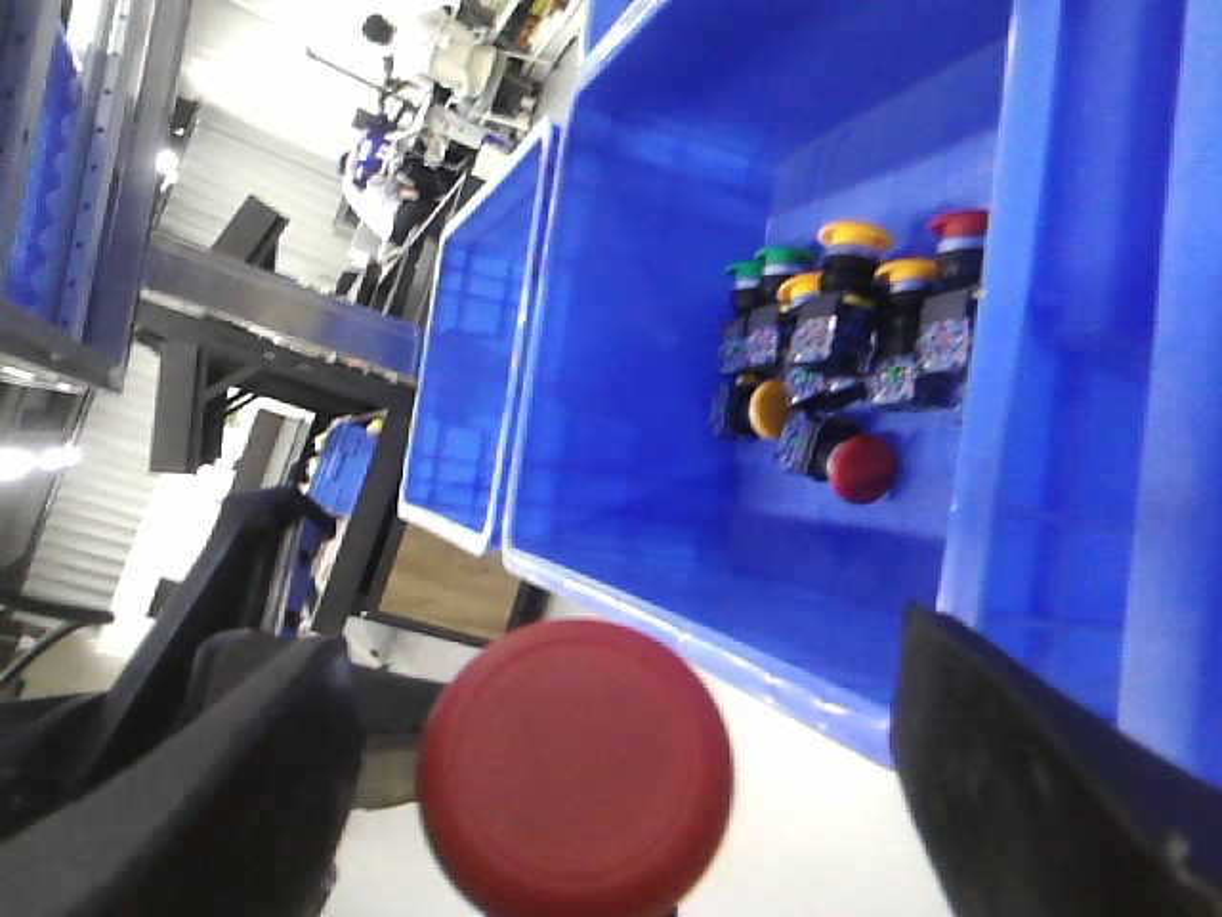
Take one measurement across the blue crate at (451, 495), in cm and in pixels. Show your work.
Real size ≈ 32.4 cm
Opposite edges: (446, 539), (499, 182)
Size in the image = √((499 − 446)² + (539 − 182)²) = 361 px
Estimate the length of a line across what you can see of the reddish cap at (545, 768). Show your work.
Real size ≈ 3.4 cm
Opposite edges: (419, 768), (730, 768)
Size in the image = 730 − 419 = 311 px
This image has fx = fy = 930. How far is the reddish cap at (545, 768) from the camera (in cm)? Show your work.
Distance from the camera = focal length × real size / size in the image = 930 × 3.4 / 311 = 10.2 cm
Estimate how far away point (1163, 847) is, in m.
0.067
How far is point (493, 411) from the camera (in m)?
1.082
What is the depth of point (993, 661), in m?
0.099
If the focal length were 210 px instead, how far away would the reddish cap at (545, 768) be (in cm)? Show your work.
Distance from the camera = focal length × real size / size in the image = 210 × 3.4 / 311 = 2.3 cm
